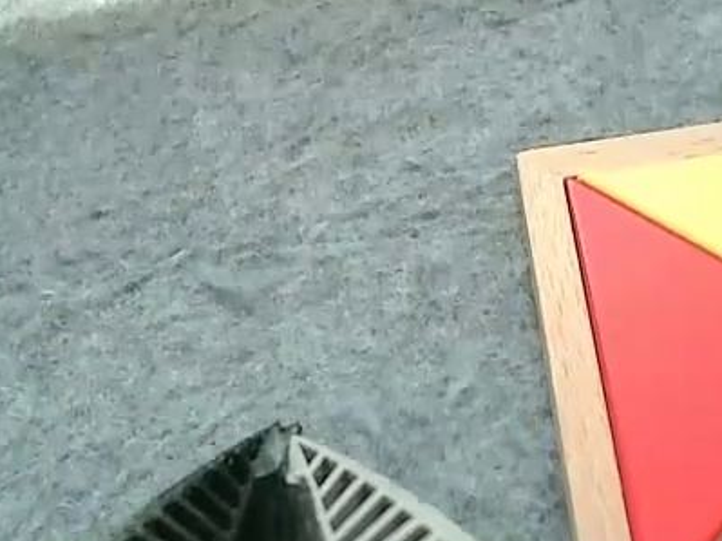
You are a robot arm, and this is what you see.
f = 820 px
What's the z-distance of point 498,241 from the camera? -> 194 mm
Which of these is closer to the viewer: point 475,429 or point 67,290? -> point 475,429
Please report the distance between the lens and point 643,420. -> 157 mm
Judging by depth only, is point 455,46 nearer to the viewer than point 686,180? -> no
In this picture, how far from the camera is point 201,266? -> 205 mm
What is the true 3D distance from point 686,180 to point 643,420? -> 56 mm
